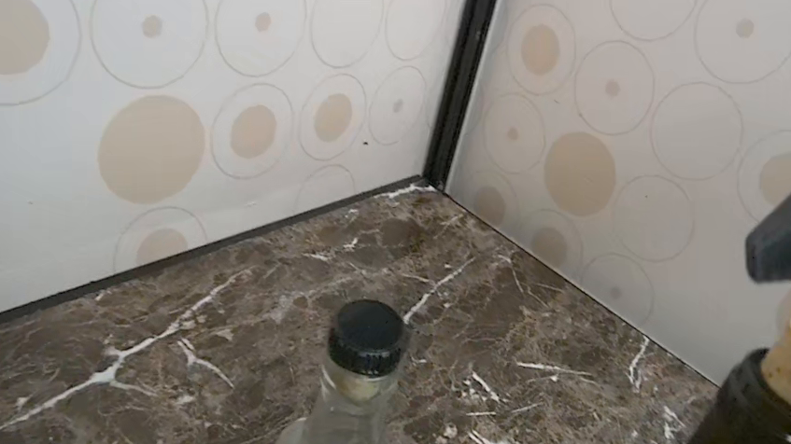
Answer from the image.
the black cap at pixel 370,326 width (real) (cm): 2.7
the black cap at pixel 370,326 distance from viewpoint (cm): 23.0
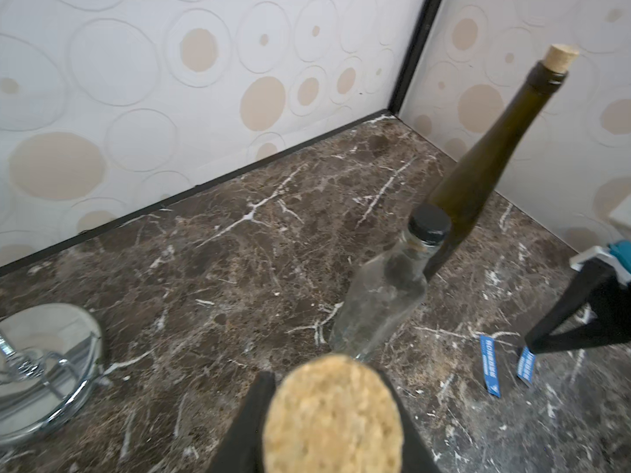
the black cap distance from viewpoint (cm): 20.4
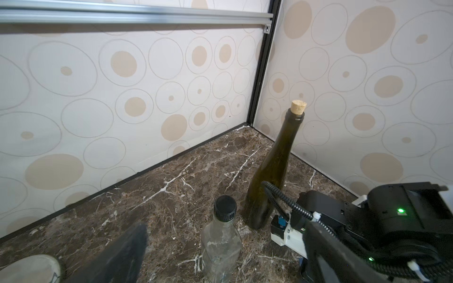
the cork distance from viewpoint (cm): 25.0
